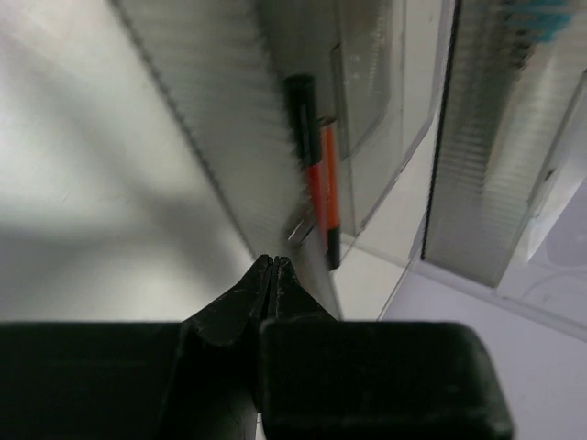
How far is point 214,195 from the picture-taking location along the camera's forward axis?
22.3 cm

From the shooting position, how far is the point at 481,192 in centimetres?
19.1

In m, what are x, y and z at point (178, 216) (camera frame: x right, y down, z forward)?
(-0.061, -0.004, 0.204)

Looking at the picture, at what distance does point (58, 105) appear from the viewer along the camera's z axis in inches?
5.33

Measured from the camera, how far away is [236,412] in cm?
6.6

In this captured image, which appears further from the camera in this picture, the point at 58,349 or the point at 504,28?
the point at 504,28

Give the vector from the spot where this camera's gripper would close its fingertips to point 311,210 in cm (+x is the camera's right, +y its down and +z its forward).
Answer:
(1.8, -2.3, 3.2)

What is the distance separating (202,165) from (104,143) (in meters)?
0.060

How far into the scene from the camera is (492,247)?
21.5 centimetres

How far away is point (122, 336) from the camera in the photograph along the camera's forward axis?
34 mm

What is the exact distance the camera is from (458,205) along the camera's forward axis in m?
0.208

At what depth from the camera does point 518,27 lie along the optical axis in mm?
131

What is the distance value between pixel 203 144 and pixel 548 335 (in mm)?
785

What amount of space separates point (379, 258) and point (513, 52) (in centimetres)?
16.8

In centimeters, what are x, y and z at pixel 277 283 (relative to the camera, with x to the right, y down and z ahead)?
(-0.3, 1.8, 10.8)

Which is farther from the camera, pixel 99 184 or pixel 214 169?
pixel 214 169

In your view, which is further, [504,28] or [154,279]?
[154,279]

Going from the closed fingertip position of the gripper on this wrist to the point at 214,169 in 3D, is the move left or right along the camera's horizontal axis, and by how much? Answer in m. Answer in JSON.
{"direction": "left", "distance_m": 0.036}

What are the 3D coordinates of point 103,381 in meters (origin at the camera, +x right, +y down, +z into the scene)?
(-0.016, 0.014, 0.031)

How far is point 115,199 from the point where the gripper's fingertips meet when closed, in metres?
0.082

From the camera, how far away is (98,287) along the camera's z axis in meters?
0.176

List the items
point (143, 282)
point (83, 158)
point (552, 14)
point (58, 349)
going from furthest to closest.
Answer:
1. point (143, 282)
2. point (83, 158)
3. point (552, 14)
4. point (58, 349)

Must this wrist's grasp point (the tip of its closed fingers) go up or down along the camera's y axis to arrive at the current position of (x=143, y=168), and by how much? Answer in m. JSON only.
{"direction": "up", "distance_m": 0.044}

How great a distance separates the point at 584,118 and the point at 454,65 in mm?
55

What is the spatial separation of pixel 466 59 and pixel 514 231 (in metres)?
0.101

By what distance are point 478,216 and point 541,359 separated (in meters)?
0.648

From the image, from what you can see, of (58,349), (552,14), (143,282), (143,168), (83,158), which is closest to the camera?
(58,349)
